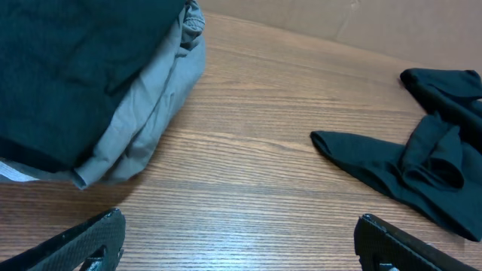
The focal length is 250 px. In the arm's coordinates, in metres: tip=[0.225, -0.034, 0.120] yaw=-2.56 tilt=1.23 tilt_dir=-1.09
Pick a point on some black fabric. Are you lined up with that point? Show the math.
Black fabric: pixel (425, 172)
Spot straight below the gripper: below the picture
Gap right in the picture ~ 0.295 m
Gap up in the picture ~ 0.152 m
Picture right, in the arm's axes = (cos(yaw), sin(yaw)) = (cos(-2.56), sin(-2.56)) = (-0.836, -0.549)
Picture up, in the arm's axes = (-sin(yaw), cos(yaw)) = (0.549, -0.836)
Move = gap right * picture right + gap up * picture up = 0.295 * (-0.836, -0.549) + 0.152 * (0.549, -0.836) = (-0.163, -0.289) m
New position = tip + move = (0.225, -0.034) + (-0.163, -0.289) = (0.062, -0.323) m
Distance to move = sqrt((-0.163)**2 + (-0.289)**2) = 0.332 m
Lined up (within 0.02 m)? 0.332 >= 0.02, so no
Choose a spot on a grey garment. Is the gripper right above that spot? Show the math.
Grey garment: pixel (153, 102)
Spot straight below the gripper: below the picture
Gap right in the picture ~ -0.057 m
Gap up in the picture ~ 0.108 m
Picture right, in the arm's axes = (cos(yaw), sin(yaw)) = (cos(-2.56), sin(-2.56)) = (-0.836, -0.549)
Picture up, in the arm's axes = (-sin(yaw), cos(yaw)) = (0.549, -0.836)
Move = gap right * picture right + gap up * picture up = -0.057 * (-0.836, -0.549) + 0.108 * (0.549, -0.836) = (0.107, -0.059) m
New position = tip + move = (0.225, -0.034) + (0.107, -0.059) = (0.332, -0.093) m
Distance to move = sqrt(0.107**2 + (-0.059)**2) = 0.122 m
Lined up (within 0.02 m)? 0.122 >= 0.02, so no
